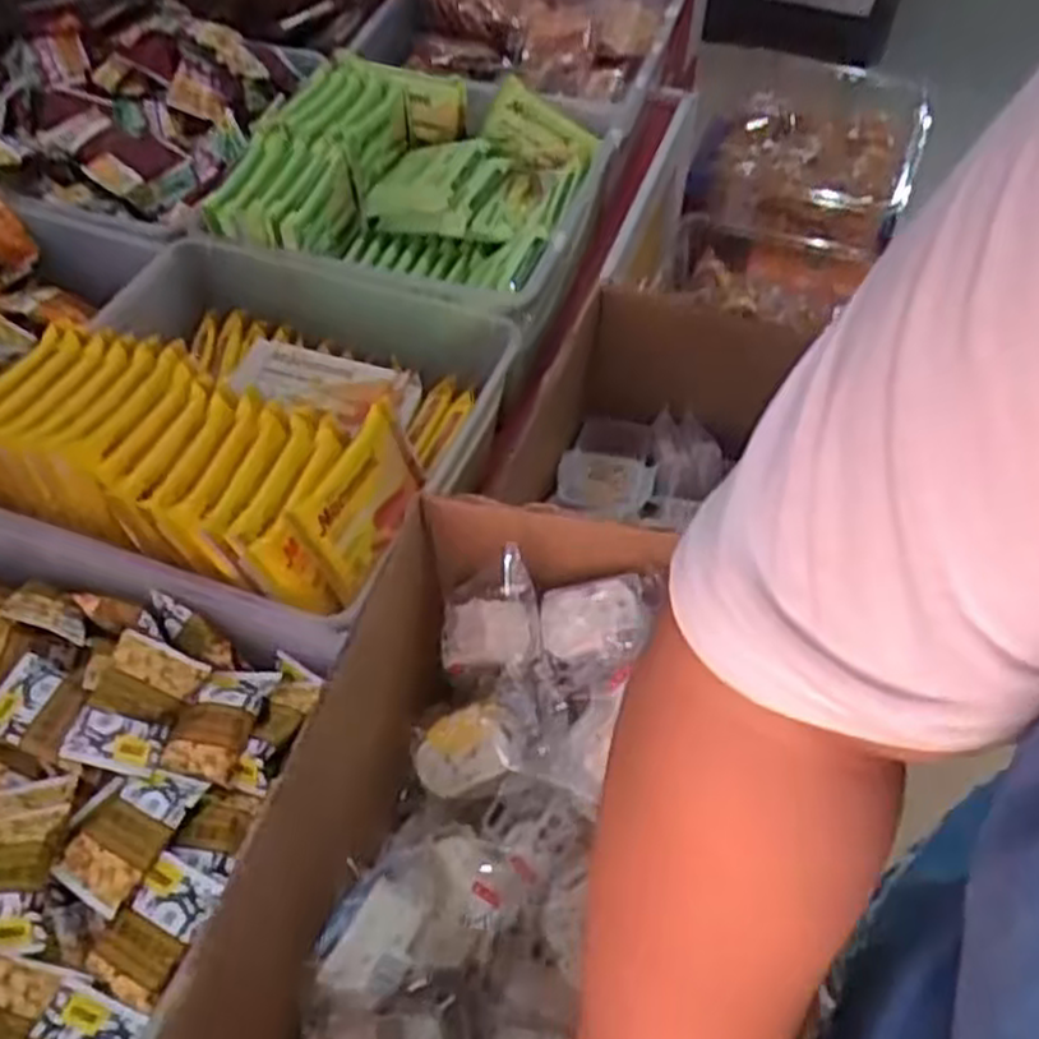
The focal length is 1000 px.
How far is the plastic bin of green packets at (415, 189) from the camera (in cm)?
88.2
